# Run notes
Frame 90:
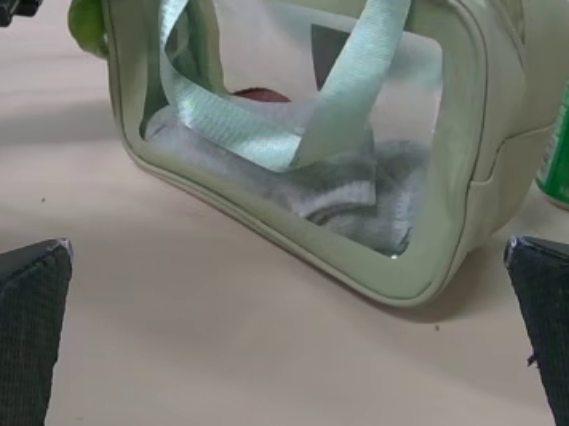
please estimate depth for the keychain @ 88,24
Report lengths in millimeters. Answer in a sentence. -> The keychain @ 88,24 sits about 382 mm away.
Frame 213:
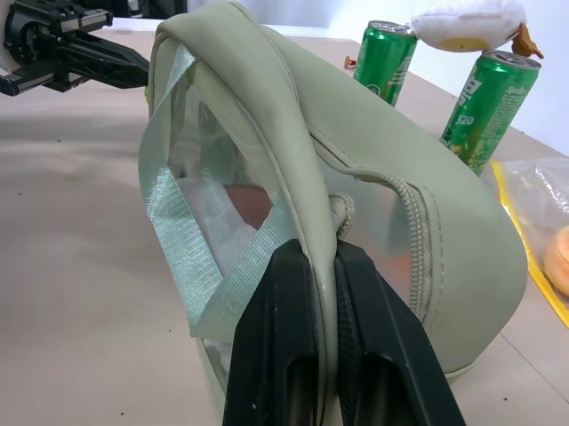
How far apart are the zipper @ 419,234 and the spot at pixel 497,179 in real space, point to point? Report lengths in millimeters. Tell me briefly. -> About 372 mm apart.
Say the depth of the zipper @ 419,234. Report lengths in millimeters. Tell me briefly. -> Estimated at 88 mm.
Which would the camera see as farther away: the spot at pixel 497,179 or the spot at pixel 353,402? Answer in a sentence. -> The farther one is the spot at pixel 497,179.
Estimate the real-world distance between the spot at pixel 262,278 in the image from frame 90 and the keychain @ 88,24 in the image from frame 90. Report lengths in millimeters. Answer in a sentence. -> They're about 196 mm apart.
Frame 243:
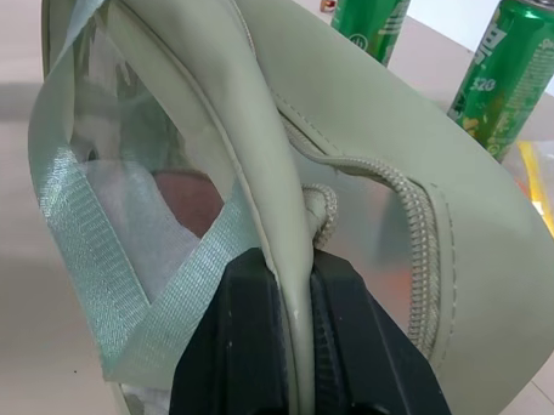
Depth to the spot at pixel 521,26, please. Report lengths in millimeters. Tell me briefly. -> Close to 344 mm.
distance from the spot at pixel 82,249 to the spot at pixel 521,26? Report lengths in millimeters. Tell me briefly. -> 332 mm
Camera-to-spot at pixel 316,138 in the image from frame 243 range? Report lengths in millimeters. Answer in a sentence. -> The spot at pixel 316,138 in the image from frame 243 sits about 122 mm away.
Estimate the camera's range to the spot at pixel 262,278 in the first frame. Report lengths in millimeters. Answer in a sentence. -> I'd estimate 332 mm.
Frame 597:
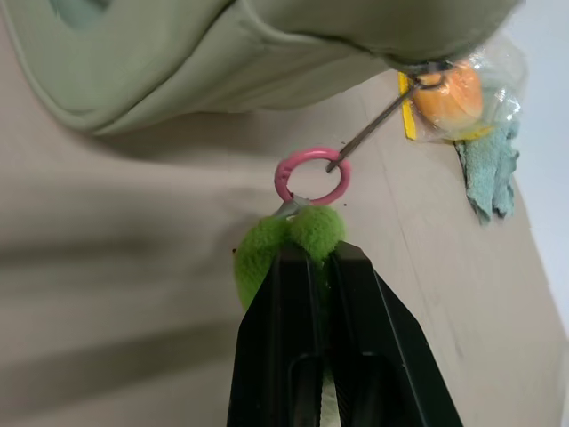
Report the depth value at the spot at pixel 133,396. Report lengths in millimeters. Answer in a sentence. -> It's 102 mm away.
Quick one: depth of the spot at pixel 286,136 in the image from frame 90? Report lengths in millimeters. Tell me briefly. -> Close to 340 mm.
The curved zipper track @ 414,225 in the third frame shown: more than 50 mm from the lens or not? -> yes
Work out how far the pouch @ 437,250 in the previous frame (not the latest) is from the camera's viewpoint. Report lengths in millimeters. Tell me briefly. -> Approximately 88 mm.
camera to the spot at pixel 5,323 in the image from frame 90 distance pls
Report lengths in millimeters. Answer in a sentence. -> Its depth is about 71 mm.
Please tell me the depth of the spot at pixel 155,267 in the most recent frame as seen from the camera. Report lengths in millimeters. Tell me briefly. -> Roughly 115 mm from the viewpoint.
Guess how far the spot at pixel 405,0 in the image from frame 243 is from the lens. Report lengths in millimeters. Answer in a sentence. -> The camera is 379 mm from the spot at pixel 405,0 in the image from frame 243.
